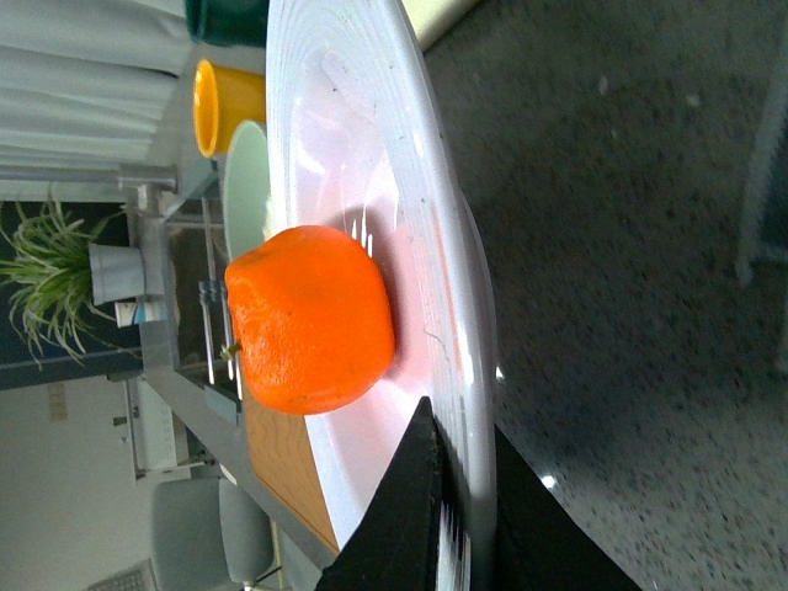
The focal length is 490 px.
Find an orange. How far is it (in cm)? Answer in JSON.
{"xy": [310, 310], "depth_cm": 15.5}
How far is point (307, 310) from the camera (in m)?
0.154
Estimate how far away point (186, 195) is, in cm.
84.8
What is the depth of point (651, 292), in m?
0.172
